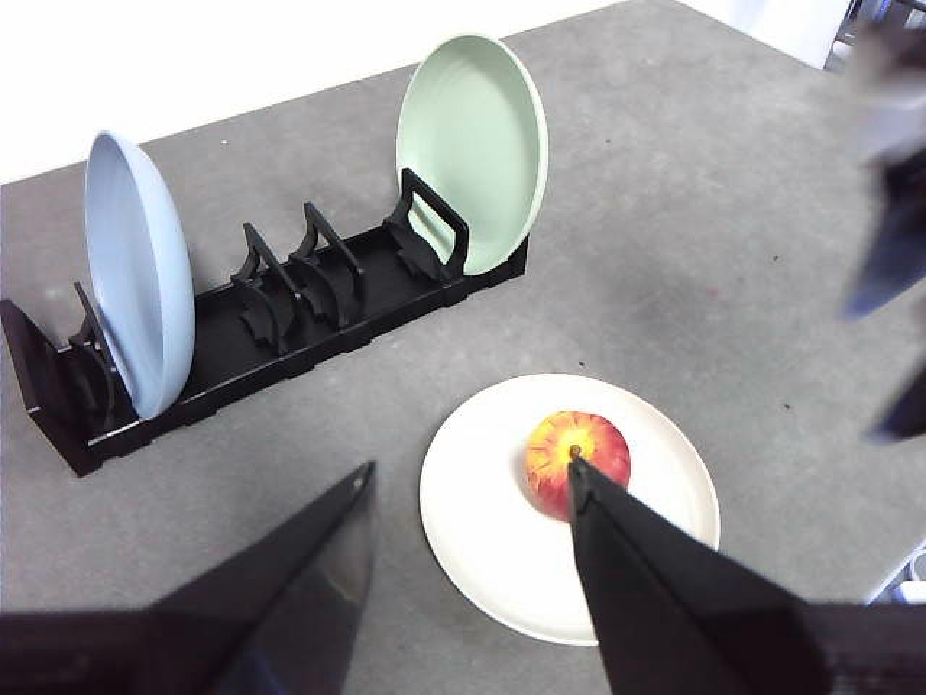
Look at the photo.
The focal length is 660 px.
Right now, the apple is 32.8cm from the gripper tips.
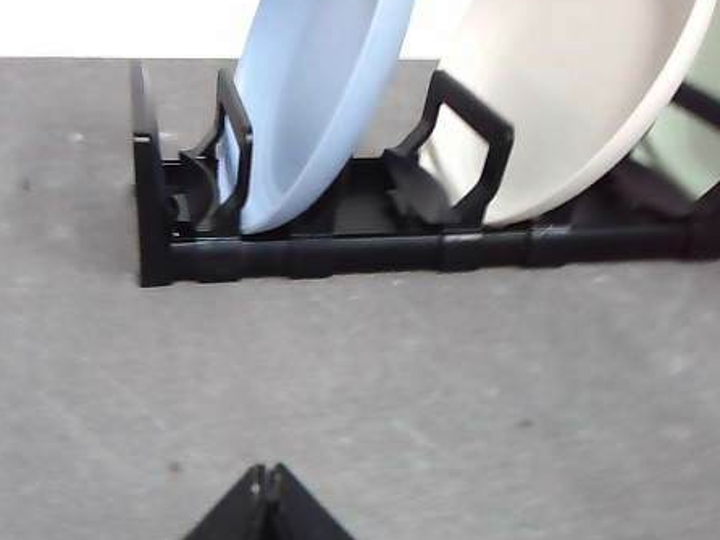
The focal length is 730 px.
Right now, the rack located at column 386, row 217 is 34.9cm from the gripper tips.
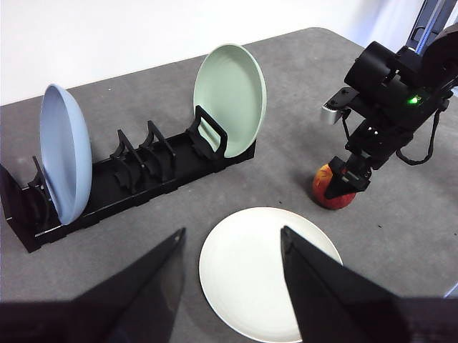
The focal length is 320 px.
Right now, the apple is 43.8cm from the gripper tips.
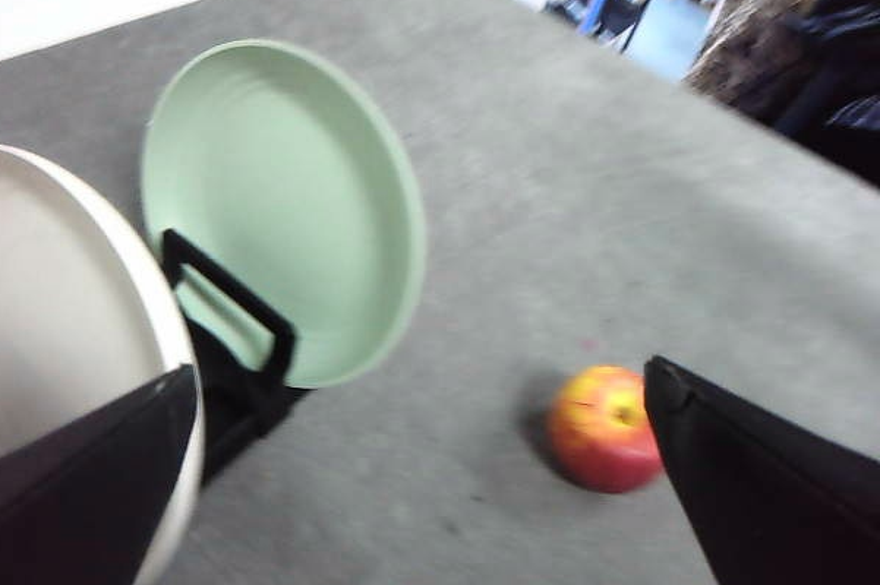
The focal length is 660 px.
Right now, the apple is 29.7cm from the gripper tips.
